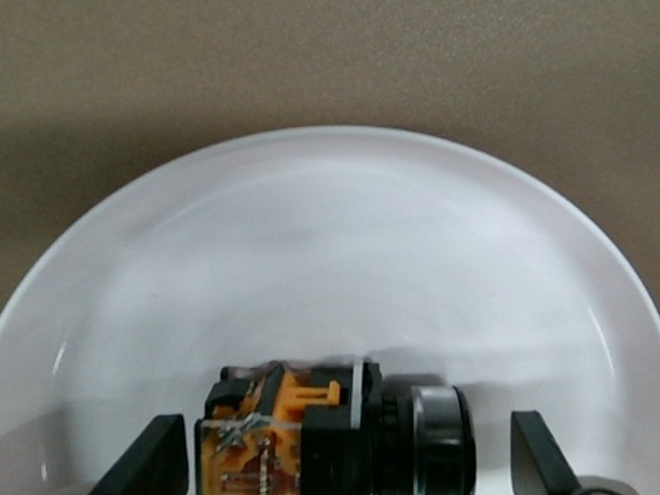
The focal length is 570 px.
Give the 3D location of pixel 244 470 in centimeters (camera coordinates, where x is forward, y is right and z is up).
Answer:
(14.0, -2.0, -5.3)

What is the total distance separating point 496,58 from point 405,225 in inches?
1.94

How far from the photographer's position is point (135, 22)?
0.459ft

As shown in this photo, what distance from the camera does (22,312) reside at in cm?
14.1

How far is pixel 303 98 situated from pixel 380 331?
0.07m

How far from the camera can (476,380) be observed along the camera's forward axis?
0.16 meters

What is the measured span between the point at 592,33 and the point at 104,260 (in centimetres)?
13.7

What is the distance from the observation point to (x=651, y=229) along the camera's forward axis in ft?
0.51

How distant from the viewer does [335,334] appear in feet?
0.52

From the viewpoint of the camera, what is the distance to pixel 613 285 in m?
0.14

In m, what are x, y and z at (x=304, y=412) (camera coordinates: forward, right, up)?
(0.142, -0.006, -0.040)

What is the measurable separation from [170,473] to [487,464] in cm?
9.0

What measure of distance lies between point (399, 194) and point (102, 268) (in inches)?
2.99

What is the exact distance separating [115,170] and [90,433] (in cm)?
7.2

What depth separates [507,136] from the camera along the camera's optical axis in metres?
0.15

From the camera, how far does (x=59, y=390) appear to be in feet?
0.52

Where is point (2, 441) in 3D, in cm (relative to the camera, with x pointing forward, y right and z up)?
(15.3, -8.1, -4.8)

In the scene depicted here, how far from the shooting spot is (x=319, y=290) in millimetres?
154
